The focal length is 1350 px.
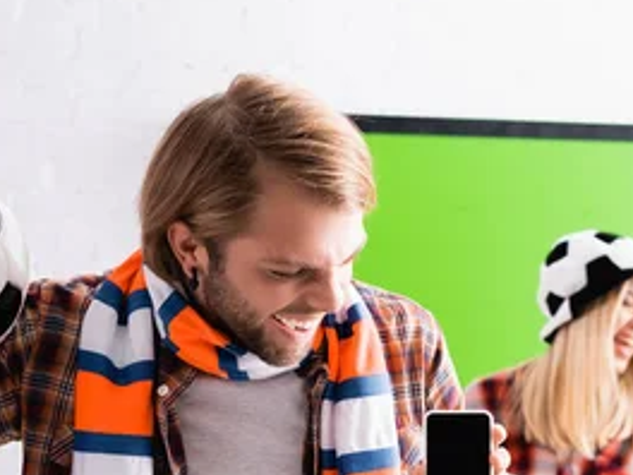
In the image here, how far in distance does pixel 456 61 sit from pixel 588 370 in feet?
3.67

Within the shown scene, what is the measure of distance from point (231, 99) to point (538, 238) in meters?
2.02

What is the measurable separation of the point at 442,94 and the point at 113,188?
83 cm

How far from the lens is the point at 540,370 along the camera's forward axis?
2590 mm

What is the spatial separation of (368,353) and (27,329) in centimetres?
37

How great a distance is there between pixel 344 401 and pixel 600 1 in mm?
2220

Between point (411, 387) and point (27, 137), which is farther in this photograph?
point (27, 137)

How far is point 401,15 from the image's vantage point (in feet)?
11.1

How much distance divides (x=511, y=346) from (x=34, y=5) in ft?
4.62

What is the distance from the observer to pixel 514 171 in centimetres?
341

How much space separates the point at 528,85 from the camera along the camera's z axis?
3420mm

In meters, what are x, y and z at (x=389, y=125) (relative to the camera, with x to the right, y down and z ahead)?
(0.18, -0.27, 3.34)

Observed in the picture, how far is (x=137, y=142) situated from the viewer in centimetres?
330

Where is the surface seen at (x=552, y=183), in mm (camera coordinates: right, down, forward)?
(601, -139, 3420)

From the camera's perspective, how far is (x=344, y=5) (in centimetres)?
335

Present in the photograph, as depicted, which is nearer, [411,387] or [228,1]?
[411,387]

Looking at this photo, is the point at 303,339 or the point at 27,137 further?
the point at 27,137

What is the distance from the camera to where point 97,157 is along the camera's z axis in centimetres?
328

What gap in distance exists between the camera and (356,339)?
154cm

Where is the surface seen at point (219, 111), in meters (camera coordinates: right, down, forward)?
(-0.10, -0.14, 1.49)

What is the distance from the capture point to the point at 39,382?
1476 mm
